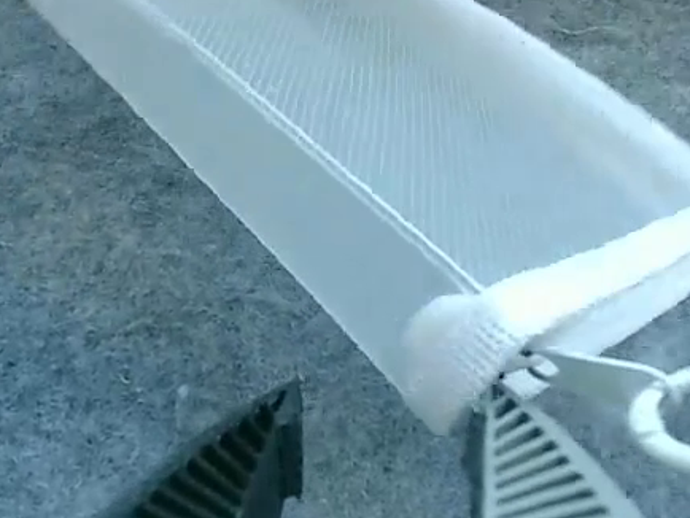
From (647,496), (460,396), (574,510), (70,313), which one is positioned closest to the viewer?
(574,510)

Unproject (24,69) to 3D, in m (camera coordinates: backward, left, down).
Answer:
(-0.276, 0.123, -0.073)

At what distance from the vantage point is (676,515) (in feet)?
0.662

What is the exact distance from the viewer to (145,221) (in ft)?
0.812

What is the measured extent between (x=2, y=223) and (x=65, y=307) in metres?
0.042

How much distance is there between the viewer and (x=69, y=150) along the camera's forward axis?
0.260 m

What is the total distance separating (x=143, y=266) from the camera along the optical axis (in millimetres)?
241

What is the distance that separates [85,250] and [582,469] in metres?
0.191

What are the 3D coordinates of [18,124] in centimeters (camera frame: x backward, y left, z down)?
(-26.6, 12.1, -5.0)

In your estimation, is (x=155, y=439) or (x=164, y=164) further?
(x=164, y=164)

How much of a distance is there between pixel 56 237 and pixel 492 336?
6.98 inches

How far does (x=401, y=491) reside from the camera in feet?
0.683

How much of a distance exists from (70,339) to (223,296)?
51 mm

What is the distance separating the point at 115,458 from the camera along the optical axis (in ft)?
0.705

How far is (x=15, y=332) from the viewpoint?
0.233 m

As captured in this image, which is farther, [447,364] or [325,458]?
[325,458]

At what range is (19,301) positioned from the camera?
0.778 feet

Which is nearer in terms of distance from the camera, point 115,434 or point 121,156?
point 115,434

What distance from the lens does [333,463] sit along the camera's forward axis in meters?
0.212

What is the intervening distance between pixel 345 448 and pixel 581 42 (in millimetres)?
169

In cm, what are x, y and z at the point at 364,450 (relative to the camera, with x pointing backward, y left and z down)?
(-21.3, -0.6, 5.8)

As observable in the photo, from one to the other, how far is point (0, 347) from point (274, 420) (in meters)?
0.146

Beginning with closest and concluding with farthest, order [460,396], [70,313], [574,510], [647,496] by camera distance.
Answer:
[574,510] → [460,396] → [647,496] → [70,313]
